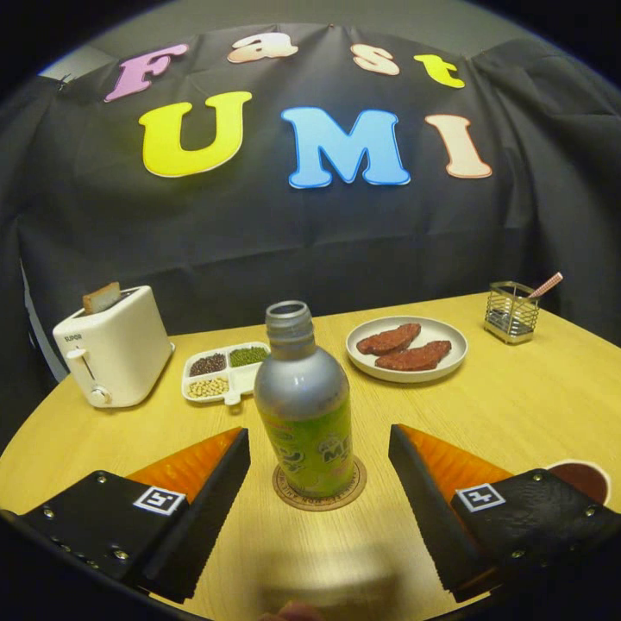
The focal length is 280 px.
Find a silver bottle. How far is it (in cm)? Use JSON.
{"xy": [305, 397], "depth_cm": 14.9}
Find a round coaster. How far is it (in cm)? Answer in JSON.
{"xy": [322, 503], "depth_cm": 19.9}
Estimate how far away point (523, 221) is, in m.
0.726
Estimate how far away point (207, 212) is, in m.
0.594
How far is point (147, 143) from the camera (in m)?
0.479
